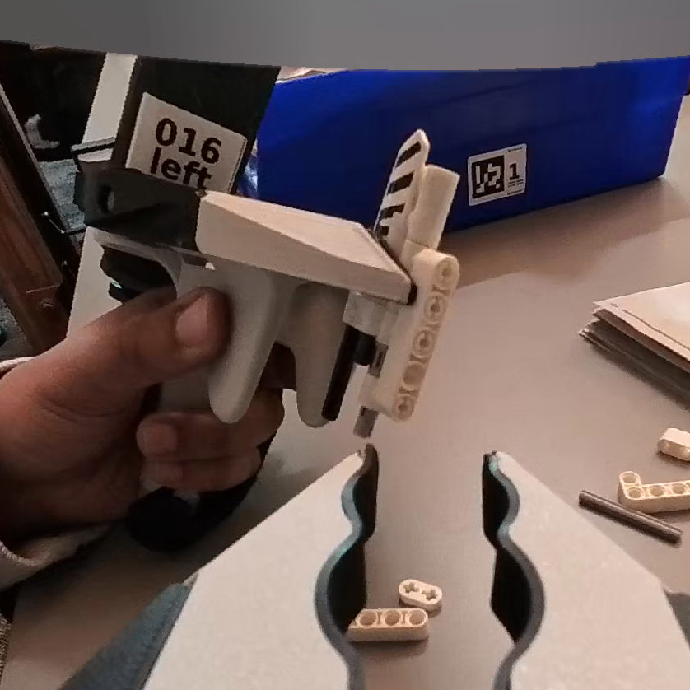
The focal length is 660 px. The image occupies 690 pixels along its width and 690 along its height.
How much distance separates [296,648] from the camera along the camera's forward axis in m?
0.08

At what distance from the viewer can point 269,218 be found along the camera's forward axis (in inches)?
7.03

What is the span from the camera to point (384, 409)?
6.30 inches

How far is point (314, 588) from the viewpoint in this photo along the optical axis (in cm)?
8.8

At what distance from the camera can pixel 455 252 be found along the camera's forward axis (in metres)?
0.44

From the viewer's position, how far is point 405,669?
18.9cm

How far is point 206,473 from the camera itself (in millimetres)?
239
